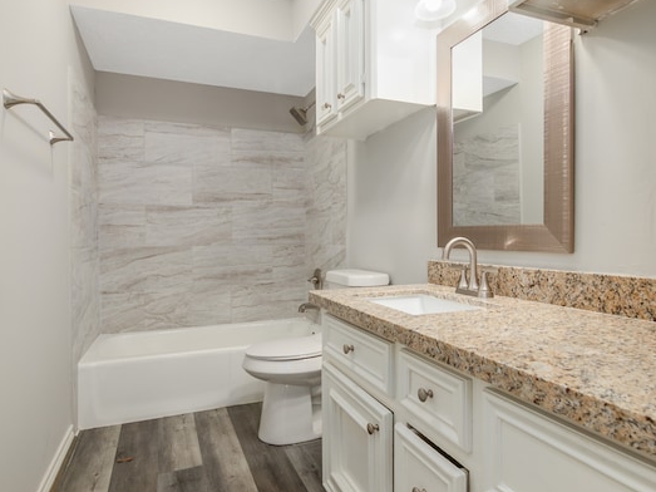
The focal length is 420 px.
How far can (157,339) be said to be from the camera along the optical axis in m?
3.11

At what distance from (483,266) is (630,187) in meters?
0.53

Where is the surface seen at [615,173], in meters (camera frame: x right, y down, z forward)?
(0.76, -0.19, 1.09)

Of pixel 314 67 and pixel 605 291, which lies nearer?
pixel 605 291

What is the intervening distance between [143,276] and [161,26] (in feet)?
5.67

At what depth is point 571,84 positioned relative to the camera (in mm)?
1204

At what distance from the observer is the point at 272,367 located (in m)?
2.06

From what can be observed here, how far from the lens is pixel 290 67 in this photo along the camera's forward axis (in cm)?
302

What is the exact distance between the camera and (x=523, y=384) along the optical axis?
62cm

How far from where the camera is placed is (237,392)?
263cm

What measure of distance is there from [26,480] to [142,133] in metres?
2.42

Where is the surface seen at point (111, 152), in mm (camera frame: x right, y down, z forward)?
(-1586, -684, 3106)

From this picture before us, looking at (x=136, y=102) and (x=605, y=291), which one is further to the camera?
(x=136, y=102)

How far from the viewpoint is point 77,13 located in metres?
2.29

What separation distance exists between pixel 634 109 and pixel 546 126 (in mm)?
262

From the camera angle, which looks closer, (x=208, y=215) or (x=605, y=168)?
(x=605, y=168)

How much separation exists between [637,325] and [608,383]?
48 cm

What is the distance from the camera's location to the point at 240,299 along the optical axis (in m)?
3.46

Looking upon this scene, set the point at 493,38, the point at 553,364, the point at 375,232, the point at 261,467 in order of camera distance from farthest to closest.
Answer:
the point at 375,232, the point at 261,467, the point at 493,38, the point at 553,364

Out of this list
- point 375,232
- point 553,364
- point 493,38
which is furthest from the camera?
point 375,232

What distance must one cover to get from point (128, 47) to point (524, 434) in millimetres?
3014

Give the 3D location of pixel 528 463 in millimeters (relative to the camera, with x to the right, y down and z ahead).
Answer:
(320, 347, 655)

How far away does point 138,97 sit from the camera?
10.4ft
